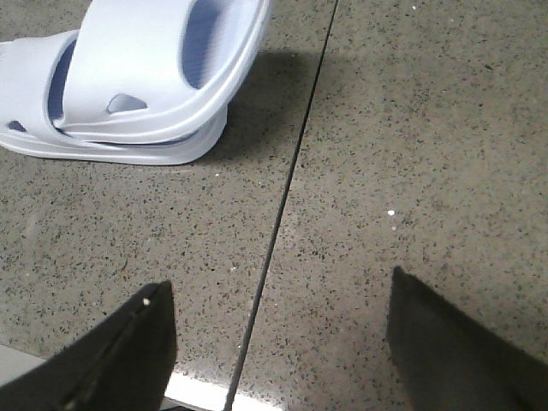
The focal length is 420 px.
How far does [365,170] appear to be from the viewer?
300 mm

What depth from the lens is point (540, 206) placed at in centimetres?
26.7

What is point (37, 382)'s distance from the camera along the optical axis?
0.070 metres

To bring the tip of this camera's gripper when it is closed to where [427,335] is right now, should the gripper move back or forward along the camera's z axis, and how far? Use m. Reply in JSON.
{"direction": "back", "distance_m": 0.027}

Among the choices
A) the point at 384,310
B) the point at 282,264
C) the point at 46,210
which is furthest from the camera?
the point at 46,210

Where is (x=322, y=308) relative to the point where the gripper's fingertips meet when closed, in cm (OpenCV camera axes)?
(2.9, 4.0, 15.2)

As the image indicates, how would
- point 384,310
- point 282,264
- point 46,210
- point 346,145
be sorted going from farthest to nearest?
point 46,210, point 346,145, point 282,264, point 384,310

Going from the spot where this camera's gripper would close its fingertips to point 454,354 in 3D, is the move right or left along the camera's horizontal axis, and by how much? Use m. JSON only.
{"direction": "right", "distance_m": 0.031}

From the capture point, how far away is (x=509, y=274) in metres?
0.255

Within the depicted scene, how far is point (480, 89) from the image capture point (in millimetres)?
308

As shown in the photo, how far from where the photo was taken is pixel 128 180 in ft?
1.114

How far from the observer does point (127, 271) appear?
1.007 feet

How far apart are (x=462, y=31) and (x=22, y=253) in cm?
38.4

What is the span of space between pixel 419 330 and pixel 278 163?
23.1cm

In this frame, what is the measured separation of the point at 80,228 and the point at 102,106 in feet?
0.365

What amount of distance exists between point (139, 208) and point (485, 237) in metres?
0.244

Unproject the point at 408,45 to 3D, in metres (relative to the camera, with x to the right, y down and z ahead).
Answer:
(0.109, -0.119, 0.337)

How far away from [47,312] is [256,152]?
191 mm

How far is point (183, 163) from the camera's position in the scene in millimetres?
335

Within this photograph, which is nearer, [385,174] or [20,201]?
[385,174]

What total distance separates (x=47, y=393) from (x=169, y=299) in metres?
0.046

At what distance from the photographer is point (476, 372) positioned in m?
0.070

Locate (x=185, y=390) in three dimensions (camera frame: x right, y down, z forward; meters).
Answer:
(-0.054, 0.121, 0.265)

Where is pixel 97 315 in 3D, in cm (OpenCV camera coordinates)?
(-12.2, 8.4, 29.7)

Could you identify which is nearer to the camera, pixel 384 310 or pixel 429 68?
pixel 384 310

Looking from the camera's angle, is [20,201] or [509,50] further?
[20,201]

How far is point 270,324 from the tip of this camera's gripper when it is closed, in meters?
0.163
